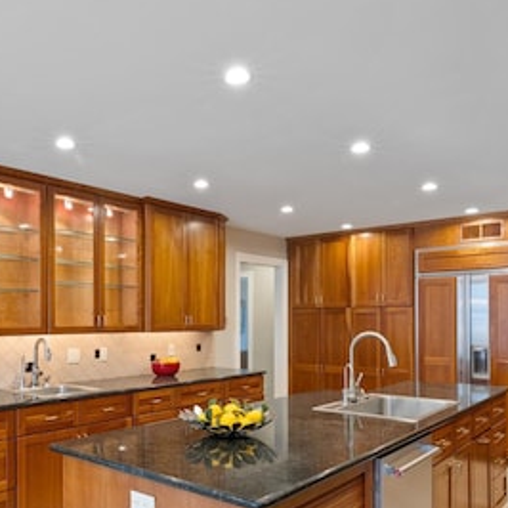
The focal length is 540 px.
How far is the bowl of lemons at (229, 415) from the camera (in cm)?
221.1
